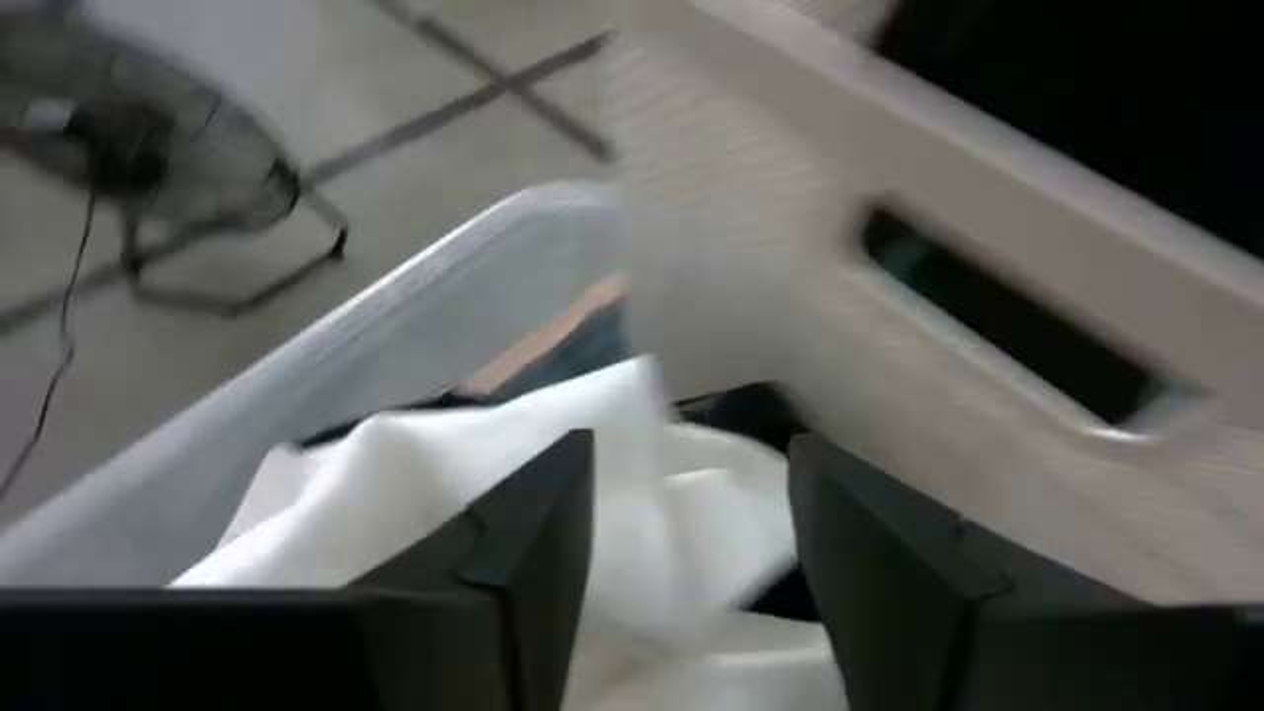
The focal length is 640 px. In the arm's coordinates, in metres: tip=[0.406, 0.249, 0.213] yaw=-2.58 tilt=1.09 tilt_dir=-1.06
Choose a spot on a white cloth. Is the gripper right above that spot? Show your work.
White cloth: pixel (348, 500)
Spot straight below the gripper: (667, 564)
Offset right in the image ≈ -0.065 m
Offset up in the image ≈ 0.004 m
Image right, in the arm's axes = (cos(yaw), sin(yaw)) = (cos(-2.58), sin(-2.58)) = (-0.846, -0.533)
Image up, in the arm's axes = (-sin(yaw), cos(yaw)) = (0.533, -0.846)
Move = offset right * image right + offset up * image up = -0.065 * (-0.846, -0.533) + 0.004 * (0.533, -0.846) = (0.057, 0.031) m
Target = tip + move = (0.406, 0.249) + (0.057, 0.031) = (0.463, 0.280) m
Length of the move = sqrt(0.057^2 + 0.031^2) = 0.065 m
Lined up (within 0.02 m)? 0.065 >= 0.02, so no
